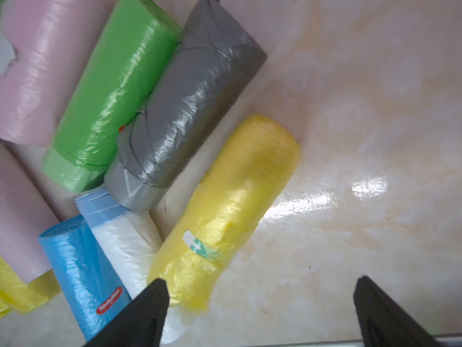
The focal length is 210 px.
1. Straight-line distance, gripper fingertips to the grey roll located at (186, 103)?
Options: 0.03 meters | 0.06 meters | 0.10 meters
0.10 meters
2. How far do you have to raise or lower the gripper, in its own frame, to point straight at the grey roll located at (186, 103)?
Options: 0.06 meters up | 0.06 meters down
0.06 meters up
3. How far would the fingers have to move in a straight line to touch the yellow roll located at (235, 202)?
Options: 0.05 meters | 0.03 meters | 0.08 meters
0.05 meters
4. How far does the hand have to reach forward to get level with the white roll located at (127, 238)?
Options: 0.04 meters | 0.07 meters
0.07 meters
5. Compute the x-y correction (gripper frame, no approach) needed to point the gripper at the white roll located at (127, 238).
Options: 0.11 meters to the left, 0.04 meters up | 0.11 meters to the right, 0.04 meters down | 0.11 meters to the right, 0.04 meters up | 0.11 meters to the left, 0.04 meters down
0.11 meters to the left, 0.04 meters down
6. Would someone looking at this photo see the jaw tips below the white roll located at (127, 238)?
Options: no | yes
yes
